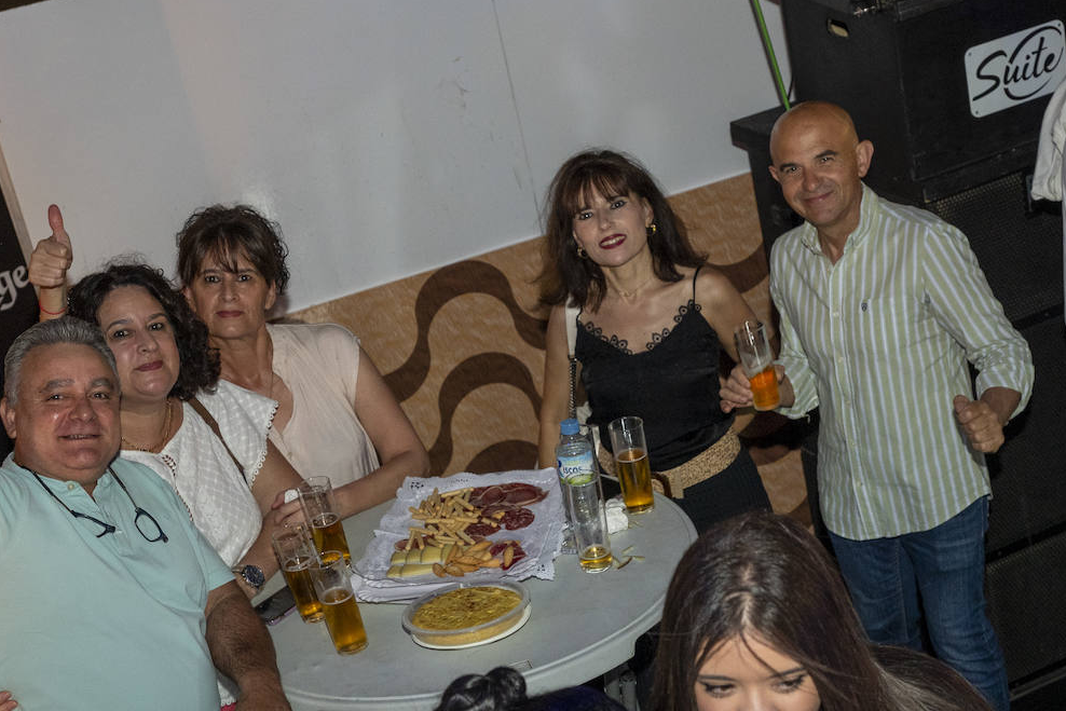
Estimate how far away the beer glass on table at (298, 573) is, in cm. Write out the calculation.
Edges: (286, 527), (318, 622)
Actual size ≈ 21.2 cm
Apparent size = √((318 - 286)² + (622 - 527)²) = 100 px
Focal length ≈ 1310 px
Depth = focal length × actual size / apparent size = 1310 × 21.2 / 100 = 277.7 cm
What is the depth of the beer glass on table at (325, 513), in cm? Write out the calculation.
Edges: (326, 477), (349, 561)
Actual size ≈ 18.7 cm
Apparent size = √((349 - 326)² + (561 - 477)²) = 87 px
Depth = focal length × actual size / apparent size = 1310 × 18.7 / 87 = 281.6 cm
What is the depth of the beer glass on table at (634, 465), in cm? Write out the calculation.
Edges: (624, 416), (639, 513)
Actual size ≈ 22.5 cm
Apparent size = √((639 - 624)² + (513 - 416)²) = 98 px
Depth = focal length × actual size / apparent size = 1310 × 22.5 / 98 = 300.8 cm
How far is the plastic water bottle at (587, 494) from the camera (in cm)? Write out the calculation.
Edges: (568, 417), (597, 570)
Actual size ≈ 33.5 cm
Apparent size = √((597 - 568)² + (570 - 417)²) = 156 px
Depth = focal length × actual size / apparent size = 1310 × 33.5 / 156 = 281.3 cm
